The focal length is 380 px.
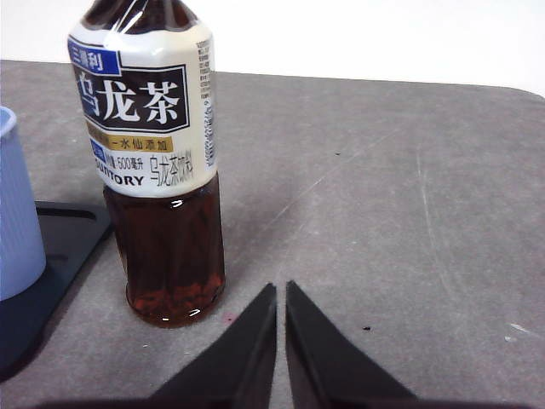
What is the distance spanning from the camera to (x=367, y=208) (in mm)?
360

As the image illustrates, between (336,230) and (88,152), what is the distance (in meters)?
0.28

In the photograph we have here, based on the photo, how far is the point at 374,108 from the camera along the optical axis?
57.1 centimetres

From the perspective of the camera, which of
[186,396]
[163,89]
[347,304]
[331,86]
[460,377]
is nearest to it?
[186,396]

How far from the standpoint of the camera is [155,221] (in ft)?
0.64

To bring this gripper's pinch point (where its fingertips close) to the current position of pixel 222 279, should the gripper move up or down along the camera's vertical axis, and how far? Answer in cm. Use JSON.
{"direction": "down", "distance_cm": 2.2}

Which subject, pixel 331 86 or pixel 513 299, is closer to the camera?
pixel 513 299

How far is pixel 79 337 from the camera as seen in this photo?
232 mm

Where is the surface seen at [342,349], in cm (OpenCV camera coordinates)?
(1.3, 3.1, 8.1)

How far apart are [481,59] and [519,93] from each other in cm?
9.3

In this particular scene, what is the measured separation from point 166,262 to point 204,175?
0.188ft

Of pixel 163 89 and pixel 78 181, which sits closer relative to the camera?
pixel 163 89

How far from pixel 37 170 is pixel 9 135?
18.9cm

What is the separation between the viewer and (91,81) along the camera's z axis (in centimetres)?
15.7

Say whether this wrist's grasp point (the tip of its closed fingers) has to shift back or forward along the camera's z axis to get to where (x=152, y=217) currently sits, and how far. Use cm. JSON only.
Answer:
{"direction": "forward", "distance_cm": 7.1}

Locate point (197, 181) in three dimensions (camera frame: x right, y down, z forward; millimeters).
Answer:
(-41, -11, 193)

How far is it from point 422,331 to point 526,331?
2.79 inches

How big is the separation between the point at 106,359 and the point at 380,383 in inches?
7.92

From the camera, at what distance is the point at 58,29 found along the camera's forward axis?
62.8cm

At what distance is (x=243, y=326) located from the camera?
3.59 inches

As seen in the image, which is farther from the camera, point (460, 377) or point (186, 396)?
point (460, 377)

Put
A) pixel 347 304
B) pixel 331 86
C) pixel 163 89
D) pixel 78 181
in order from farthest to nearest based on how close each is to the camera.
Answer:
pixel 331 86 > pixel 78 181 > pixel 347 304 > pixel 163 89

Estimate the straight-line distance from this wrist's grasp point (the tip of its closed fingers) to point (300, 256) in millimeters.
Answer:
180

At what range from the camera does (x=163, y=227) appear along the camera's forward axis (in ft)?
0.65

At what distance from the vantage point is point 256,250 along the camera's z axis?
0.30 metres

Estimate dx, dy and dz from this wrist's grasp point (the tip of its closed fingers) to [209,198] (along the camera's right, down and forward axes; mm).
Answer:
(-39, -32, 85)

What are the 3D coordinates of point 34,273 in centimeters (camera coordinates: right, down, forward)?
(-16.2, 4.7, 25.5)
